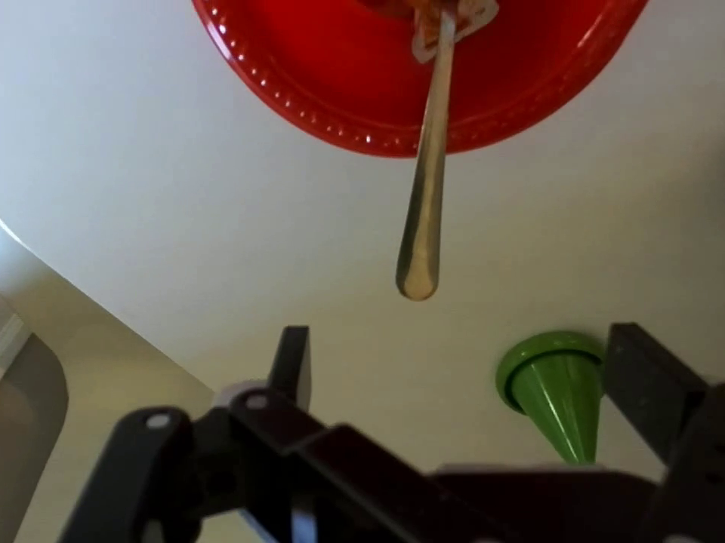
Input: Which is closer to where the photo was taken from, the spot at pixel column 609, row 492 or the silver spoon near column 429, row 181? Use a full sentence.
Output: Between the spot at pixel column 609, row 492 and the silver spoon near column 429, row 181, the one that comes first in depth is the spot at pixel column 609, row 492.
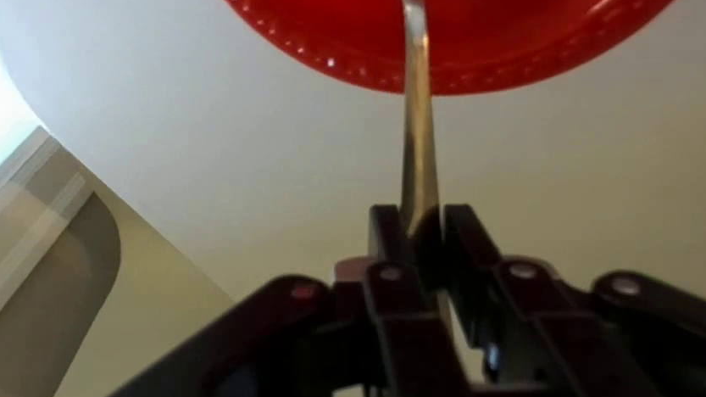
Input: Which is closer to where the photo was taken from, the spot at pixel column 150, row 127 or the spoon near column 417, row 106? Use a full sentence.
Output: Between the spot at pixel column 150, row 127 and the spoon near column 417, row 106, the one that comes first in depth is the spoon near column 417, row 106.
